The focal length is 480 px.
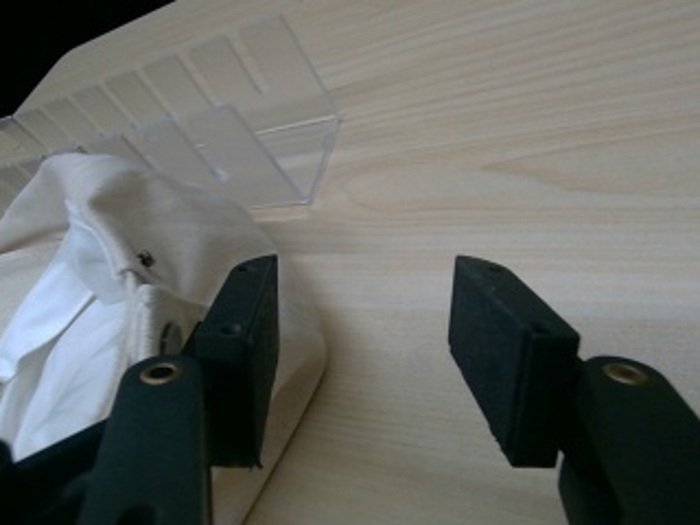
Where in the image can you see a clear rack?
(191, 141)

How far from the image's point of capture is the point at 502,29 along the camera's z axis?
25.0cm

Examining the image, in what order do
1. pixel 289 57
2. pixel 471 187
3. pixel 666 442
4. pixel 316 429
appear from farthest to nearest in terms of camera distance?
pixel 289 57, pixel 471 187, pixel 316 429, pixel 666 442

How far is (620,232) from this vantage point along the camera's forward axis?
0.163m

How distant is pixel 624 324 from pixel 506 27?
0.567ft

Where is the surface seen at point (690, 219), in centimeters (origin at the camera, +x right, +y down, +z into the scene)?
(10.8, -1.4, 15.6)

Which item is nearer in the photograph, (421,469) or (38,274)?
(421,469)

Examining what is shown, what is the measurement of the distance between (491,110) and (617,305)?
0.360 feet

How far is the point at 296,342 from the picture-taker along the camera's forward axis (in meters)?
0.168

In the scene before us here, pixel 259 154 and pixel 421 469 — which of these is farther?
pixel 259 154

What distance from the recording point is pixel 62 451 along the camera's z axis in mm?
62

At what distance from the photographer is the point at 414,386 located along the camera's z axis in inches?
6.50

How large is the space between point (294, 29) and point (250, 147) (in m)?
0.187

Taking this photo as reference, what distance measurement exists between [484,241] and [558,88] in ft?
0.270

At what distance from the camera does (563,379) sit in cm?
7.3

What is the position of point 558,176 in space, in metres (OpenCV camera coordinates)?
(0.080, -0.033, 0.185)

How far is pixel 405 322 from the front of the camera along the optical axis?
0.180m

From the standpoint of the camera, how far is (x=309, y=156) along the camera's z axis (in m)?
0.262

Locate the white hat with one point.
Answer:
(82, 329)
